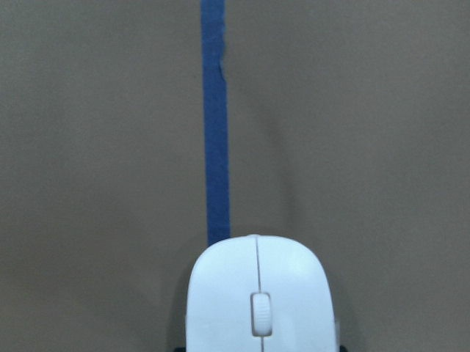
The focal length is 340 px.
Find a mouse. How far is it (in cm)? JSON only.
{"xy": [260, 296], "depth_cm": 12.0}
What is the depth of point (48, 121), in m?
0.147
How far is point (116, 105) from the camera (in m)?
0.147
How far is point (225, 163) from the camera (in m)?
0.149
